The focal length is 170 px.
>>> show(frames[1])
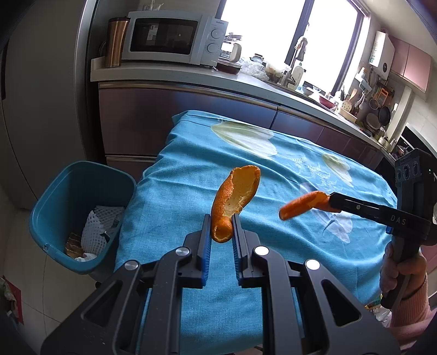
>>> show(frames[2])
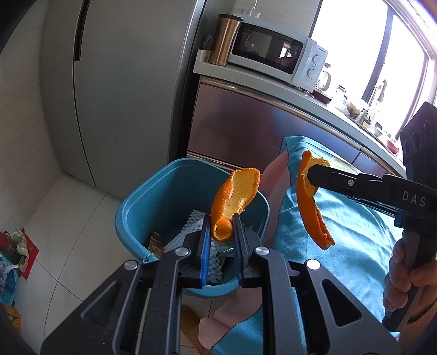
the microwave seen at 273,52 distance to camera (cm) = 54
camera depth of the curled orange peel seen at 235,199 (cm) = 13
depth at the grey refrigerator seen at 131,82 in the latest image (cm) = 43
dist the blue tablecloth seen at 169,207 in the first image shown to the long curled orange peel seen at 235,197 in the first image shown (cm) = 9
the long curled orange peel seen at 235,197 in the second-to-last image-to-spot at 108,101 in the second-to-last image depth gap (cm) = 33
